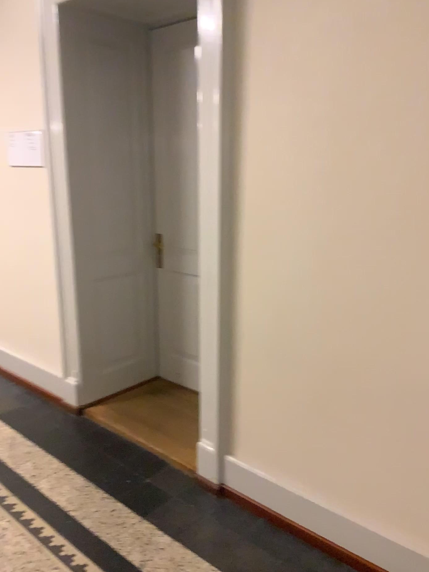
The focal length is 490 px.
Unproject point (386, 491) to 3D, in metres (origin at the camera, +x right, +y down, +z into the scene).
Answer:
(0.63, 0.76, 1.82)

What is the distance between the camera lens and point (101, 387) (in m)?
3.24

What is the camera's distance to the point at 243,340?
2131 millimetres

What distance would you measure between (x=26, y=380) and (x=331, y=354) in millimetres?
2403

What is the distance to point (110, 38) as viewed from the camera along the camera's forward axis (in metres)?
2.93

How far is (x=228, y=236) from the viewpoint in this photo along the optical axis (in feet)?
6.77

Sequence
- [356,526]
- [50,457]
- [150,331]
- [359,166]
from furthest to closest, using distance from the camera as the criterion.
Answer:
[150,331], [50,457], [356,526], [359,166]

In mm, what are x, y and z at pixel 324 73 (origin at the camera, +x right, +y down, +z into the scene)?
(383, -741, 1722)

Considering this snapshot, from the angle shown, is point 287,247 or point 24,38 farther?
point 24,38

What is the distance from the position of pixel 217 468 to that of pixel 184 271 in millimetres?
1193

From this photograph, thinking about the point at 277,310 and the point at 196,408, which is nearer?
the point at 277,310

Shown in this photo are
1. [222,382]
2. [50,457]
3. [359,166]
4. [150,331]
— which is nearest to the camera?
[359,166]

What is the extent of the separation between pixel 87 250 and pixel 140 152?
0.74 meters

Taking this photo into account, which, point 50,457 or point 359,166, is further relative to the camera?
point 50,457

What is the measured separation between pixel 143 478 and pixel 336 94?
1.94 m

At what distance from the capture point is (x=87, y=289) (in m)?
3.03

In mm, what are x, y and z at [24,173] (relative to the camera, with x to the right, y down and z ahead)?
(-1253, -742, 3251)

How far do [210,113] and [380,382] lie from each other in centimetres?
121

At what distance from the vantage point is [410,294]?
5.43 feet

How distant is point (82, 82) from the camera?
2.81 m

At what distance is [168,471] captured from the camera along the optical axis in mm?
2504

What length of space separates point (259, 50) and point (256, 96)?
6.7 inches

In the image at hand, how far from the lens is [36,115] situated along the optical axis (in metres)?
3.12
